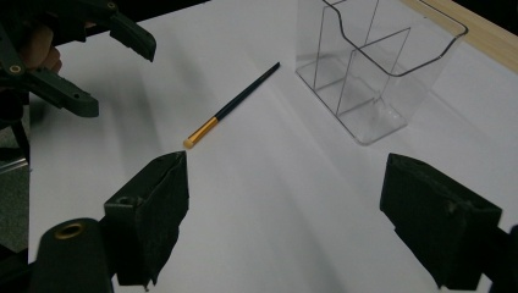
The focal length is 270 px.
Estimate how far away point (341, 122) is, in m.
0.27
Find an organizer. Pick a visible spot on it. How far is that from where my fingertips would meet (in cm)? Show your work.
Where the fingertips would meet: at (279, 167), depth ≈ 11.2 cm
Organizer: at (376, 45), depth ≈ 21.1 cm
Forward = object depth - fingertip depth = 21.1 - 11.2 = 9.9 cm
Right of the fingertips ≈ 8.6 cm
Down from the fingertips ≈ -9.0 cm
Total distance = √(forward² + right² + down²) = √(9.9² + 8.6² + (-9.0)²) = 15.9 cm
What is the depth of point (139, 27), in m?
0.22
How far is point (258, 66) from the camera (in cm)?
32.2
